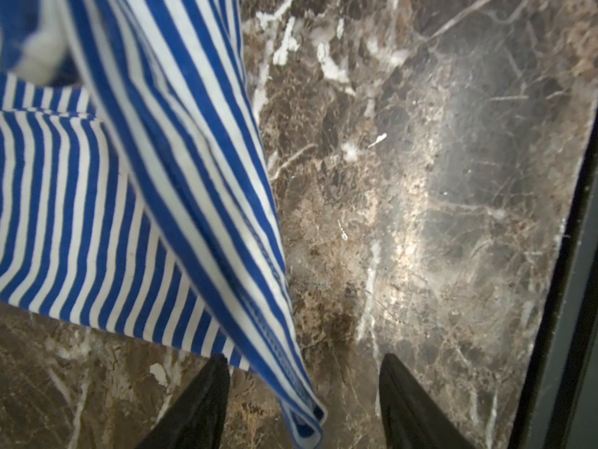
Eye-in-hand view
<question>What's the distance between the point at column 395, row 232 and the point at column 413, row 114, in meters? Reply in plain English.</question>
<answer>A straight line from the point at column 395, row 232 to the point at column 413, row 114 would be 0.051 meters long.</answer>
<question>What's the range from the camera to the point at column 446, row 305, in meters? Reply in plain English.</question>
<answer>The point at column 446, row 305 lies at roughly 0.120 meters from the camera.</answer>
<question>How far does the point at column 30, row 307 sit from the point at column 367, row 132, in meters? Reply in plain English.</question>
<answer>As the crow flies, the point at column 367, row 132 to the point at column 30, row 307 is 0.187 meters.</answer>
<question>does the point at column 395, row 232 sit further than 0.053 meters away from the lens
Yes or no?</question>
<answer>Yes</answer>
<question>The point at column 367, row 132 is how far from the camera, in meters? Reply in plain English.</question>
<answer>The point at column 367, row 132 lies at roughly 0.115 meters from the camera.</answer>
<question>What is the depth value of the point at column 563, row 413, in meters? Reply in plain English.</question>
<answer>The estimated depth of the point at column 563, row 413 from the camera is 0.119 meters.</answer>
<question>Estimate the real-world distance between the point at column 297, row 294 and the point at column 446, row 305. Use meters. Reply in plain English.</question>
<answer>A string stretched from the point at column 297, row 294 to the point at column 446, row 305 would measure 0.072 meters.</answer>
<question>i need the depth for the point at column 413, row 114
Use meters. Reply in plain English.</question>
<answer>The depth of the point at column 413, row 114 is 0.114 meters.</answer>
